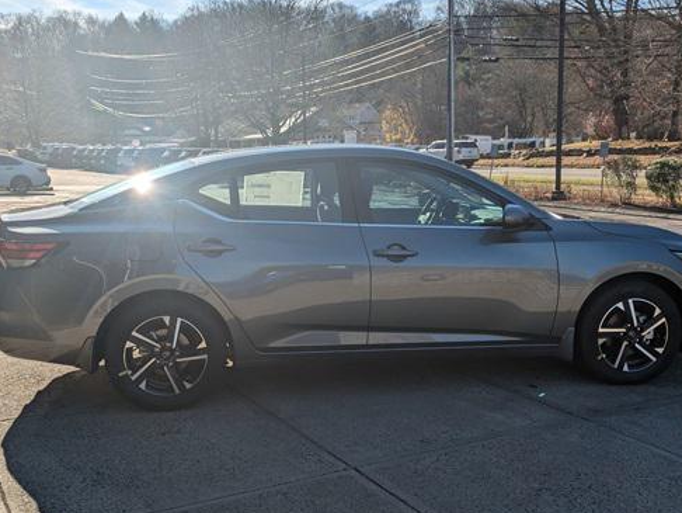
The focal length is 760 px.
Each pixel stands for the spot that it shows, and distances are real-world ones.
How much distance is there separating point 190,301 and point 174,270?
0.21 m

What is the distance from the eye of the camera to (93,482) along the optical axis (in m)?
3.56

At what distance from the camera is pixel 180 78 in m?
60.1

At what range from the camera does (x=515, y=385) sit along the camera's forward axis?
193 inches

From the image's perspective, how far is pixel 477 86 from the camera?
7680 cm

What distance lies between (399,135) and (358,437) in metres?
69.5

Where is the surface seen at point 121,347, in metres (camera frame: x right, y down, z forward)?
(-1.27, 0.53, 4.39)

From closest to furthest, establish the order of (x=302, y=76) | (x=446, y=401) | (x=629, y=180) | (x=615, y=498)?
(x=615, y=498)
(x=446, y=401)
(x=629, y=180)
(x=302, y=76)

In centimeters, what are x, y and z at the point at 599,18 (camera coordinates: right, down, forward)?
(1572, -1438, 4618)

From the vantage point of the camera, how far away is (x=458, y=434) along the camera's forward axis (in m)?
4.09

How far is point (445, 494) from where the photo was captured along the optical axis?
339 cm

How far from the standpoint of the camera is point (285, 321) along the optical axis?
4489 millimetres

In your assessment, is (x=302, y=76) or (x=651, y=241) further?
(x=302, y=76)

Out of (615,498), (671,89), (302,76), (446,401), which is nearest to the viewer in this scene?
(615,498)

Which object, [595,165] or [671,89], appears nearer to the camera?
[671,89]

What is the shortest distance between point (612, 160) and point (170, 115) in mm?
61773

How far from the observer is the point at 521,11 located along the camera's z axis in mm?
47423

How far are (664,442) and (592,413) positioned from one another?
0.49 metres

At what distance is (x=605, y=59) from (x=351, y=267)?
4419 centimetres

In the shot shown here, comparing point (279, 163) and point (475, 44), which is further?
point (475, 44)

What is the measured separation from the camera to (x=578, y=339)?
483 cm

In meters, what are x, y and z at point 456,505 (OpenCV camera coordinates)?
(0.51, 1.09, 3.29)

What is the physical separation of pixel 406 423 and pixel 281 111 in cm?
4356
